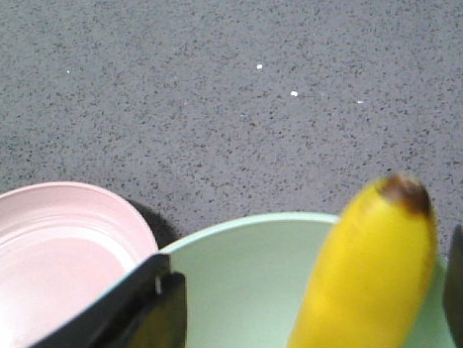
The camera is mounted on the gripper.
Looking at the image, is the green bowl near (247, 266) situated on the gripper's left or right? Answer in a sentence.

I'm going with left.

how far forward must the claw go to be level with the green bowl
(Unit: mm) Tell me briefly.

92 millimeters.

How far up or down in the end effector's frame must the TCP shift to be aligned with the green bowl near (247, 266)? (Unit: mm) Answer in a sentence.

Go 57 millimeters down.

